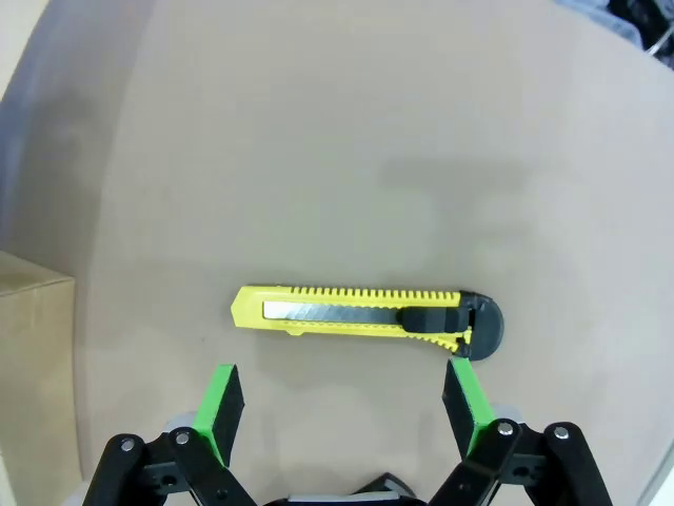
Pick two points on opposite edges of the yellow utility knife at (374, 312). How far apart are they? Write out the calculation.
Physical size ≈ 14.4 cm
Endpoints: (238, 293), (502, 330)
Size in pixels = √((502 − 238)² + (330 − 293)²) = 267 px
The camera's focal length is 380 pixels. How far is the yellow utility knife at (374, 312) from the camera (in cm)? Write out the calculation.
Depth = focal length × physical size ÷ size in pixels = 380 × 14.4 ÷ 267 = 20.5 cm
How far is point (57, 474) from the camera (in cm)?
19.5
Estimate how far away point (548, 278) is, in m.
0.20
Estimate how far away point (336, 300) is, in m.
0.19
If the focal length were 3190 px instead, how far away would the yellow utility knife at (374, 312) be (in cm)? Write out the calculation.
Depth = focal length × physical size ÷ size in pixels = 3190 × 14.4 ÷ 267 = 172.0 cm
